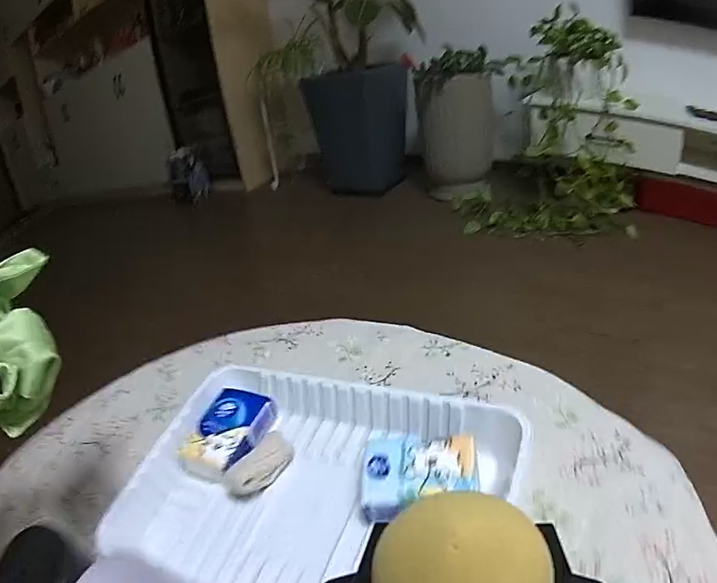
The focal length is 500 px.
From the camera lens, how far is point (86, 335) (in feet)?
5.469

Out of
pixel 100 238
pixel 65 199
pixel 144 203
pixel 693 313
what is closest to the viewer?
pixel 693 313

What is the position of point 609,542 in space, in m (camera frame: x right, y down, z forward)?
(0.148, 0.147, 0.240)

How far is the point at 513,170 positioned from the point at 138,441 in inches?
71.56

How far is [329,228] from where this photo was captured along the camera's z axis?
184.5 centimetres

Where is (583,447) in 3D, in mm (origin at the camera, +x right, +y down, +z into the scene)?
(155, 105, 305)

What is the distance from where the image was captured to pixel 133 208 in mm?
2850

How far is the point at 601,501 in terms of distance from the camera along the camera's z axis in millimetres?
266

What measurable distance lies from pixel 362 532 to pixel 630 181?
5.322 feet

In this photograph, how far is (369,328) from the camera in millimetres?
469

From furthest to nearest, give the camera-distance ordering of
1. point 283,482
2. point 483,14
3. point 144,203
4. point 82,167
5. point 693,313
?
point 82,167 > point 144,203 > point 483,14 > point 693,313 > point 283,482

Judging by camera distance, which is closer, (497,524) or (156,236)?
(497,524)

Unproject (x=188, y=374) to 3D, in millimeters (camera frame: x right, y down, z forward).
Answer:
(-171, 74, 471)

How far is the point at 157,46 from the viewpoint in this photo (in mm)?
2294

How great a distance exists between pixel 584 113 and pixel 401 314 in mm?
869

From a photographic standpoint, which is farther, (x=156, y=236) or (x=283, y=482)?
(x=156, y=236)

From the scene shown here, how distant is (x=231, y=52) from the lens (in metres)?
2.155

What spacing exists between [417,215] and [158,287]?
3.272ft

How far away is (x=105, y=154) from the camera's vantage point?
2.998m

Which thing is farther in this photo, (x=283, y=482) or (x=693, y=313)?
(x=693, y=313)

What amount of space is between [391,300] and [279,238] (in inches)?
26.87

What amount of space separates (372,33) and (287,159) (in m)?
0.796

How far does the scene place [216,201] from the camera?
96.58 inches
